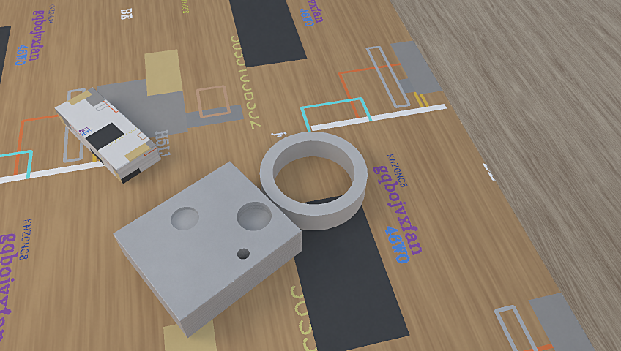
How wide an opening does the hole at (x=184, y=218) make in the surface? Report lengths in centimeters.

2.3 centimetres.

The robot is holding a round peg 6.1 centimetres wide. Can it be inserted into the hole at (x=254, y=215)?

No.

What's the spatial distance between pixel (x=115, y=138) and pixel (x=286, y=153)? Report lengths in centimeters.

16.7 centimetres.

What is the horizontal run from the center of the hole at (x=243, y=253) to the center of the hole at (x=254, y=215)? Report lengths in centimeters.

3.7 centimetres.

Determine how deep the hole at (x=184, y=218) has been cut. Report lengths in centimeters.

0.4 centimetres.

